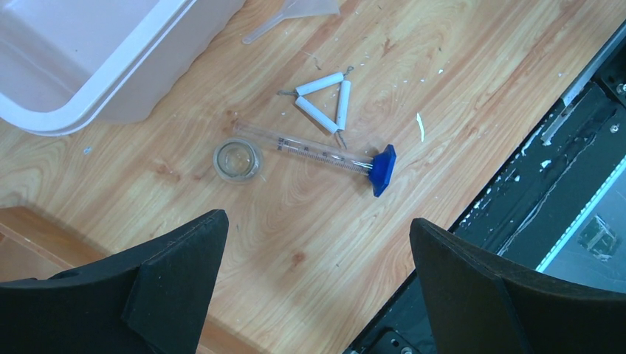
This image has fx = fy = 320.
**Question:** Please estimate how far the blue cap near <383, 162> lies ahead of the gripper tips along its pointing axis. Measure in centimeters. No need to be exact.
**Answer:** Around 14 centimeters

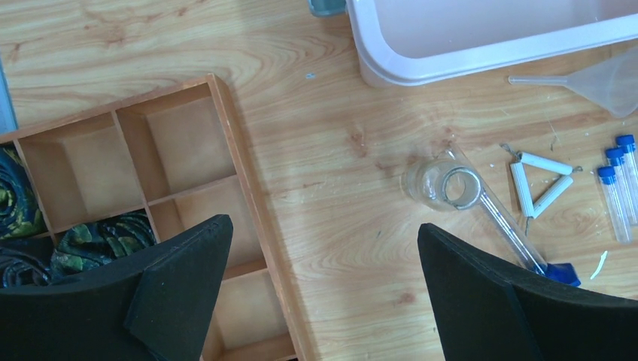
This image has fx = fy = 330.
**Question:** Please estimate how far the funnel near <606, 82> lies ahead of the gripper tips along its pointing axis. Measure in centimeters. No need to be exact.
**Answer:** Around 19 centimeters

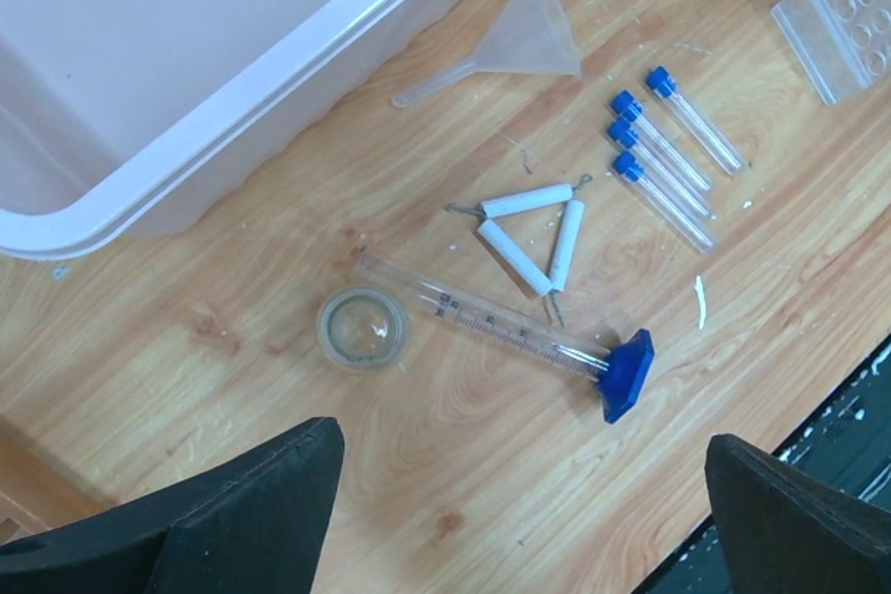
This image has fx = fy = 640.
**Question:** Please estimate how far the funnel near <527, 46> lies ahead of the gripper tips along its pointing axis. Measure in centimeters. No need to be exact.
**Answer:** Around 29 centimeters

